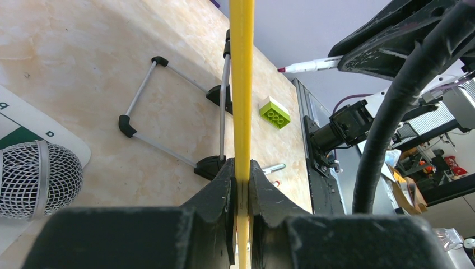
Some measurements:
Which vertical edge of the picture, left or right, is furthest from the microphone?
right
Suppose you stand behind the camera facing the same way. Which shoulder, left or right, is the microphone closer to?
left
